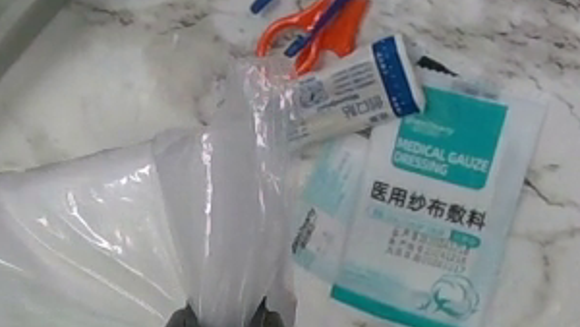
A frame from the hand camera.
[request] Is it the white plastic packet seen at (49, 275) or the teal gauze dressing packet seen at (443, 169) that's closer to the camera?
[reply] The white plastic packet
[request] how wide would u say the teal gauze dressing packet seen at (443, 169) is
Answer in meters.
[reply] Roughly 0.057 m
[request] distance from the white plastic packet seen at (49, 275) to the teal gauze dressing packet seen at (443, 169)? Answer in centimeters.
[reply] Roughly 16.8 cm
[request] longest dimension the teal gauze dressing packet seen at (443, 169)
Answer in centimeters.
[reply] Roughly 9.6 cm
